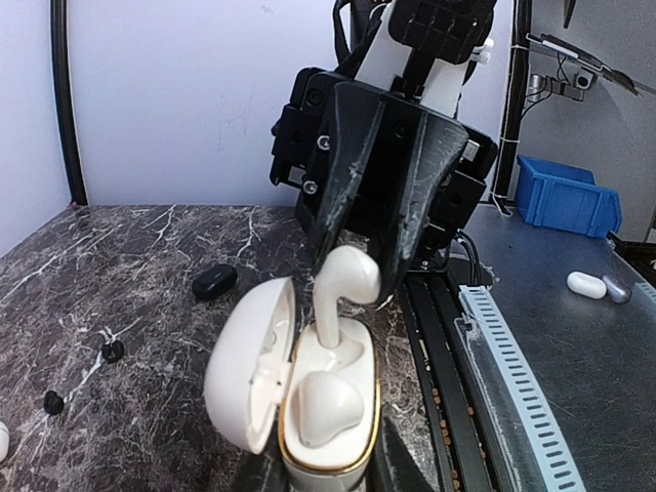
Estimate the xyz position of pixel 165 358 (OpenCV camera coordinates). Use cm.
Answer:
(-15.8, 11.3, 32.6)

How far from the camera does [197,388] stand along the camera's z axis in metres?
0.295

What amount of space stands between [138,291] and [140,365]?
0.137 meters

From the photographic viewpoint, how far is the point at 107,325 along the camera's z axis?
14.11 inches

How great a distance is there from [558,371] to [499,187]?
51.3 cm

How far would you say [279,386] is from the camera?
0.080m

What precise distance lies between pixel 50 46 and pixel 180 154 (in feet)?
1.456

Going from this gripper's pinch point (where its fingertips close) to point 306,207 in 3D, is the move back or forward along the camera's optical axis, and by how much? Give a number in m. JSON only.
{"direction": "forward", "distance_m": 0.059}

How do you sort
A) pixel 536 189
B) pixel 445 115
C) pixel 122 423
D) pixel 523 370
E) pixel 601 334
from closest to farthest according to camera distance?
pixel 445 115
pixel 122 423
pixel 523 370
pixel 601 334
pixel 536 189

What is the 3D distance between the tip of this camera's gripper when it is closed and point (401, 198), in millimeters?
72

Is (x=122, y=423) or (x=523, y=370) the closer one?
(x=122, y=423)

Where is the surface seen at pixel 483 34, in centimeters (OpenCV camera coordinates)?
(6.4, -8.4, 11.0)

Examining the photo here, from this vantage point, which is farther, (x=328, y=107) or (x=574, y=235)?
(x=574, y=235)

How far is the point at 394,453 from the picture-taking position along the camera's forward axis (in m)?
0.069

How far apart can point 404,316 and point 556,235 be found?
44.0 centimetres

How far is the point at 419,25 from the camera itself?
112 millimetres

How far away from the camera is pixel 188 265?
483 millimetres

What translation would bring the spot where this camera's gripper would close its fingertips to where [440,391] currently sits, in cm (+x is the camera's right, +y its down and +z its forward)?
(11.2, 8.2, 20.9)

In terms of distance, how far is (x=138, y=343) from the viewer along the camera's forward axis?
0.339 metres

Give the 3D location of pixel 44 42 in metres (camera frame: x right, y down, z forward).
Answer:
(-0.628, -0.467, 0.533)

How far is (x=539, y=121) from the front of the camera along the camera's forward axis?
807 mm

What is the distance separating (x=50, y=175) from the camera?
0.648 m

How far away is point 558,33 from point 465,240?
2.033 ft

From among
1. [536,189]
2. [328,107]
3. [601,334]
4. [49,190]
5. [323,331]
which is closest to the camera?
[323,331]

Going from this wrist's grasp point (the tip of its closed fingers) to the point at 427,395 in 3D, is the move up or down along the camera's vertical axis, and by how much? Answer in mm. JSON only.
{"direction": "down", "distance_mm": 82}

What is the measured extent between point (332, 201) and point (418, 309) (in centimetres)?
34.3

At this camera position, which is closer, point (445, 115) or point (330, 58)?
point (445, 115)
